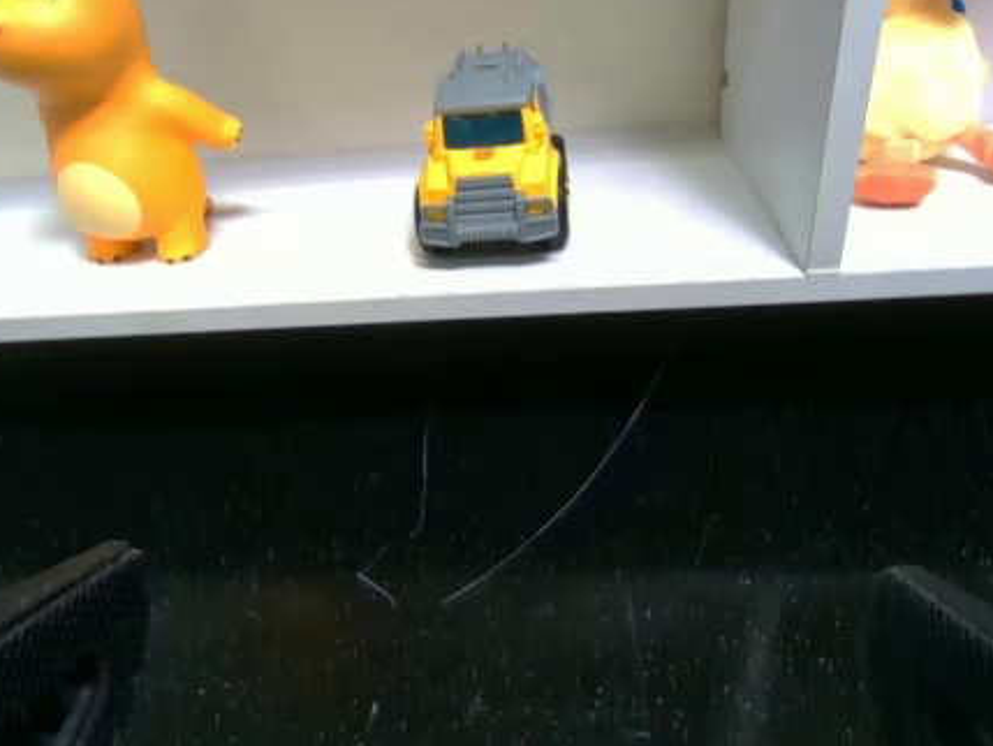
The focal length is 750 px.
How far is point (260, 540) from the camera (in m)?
0.326
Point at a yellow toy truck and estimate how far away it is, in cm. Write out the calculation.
Position in the image: (491, 188)
Edges: (430, 151), (564, 148)
Apparent size = sqrt((564 - 430)^2 + (151 - 148)^2) = 134 px
True size: about 5.7 cm
Depth = focal length * true size / apparent size = 750 * 5.7 / 134 = 31.9 cm
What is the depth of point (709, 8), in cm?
41.4
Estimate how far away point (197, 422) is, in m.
0.405
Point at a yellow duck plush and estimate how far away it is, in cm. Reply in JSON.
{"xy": [924, 114], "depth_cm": 33.9}
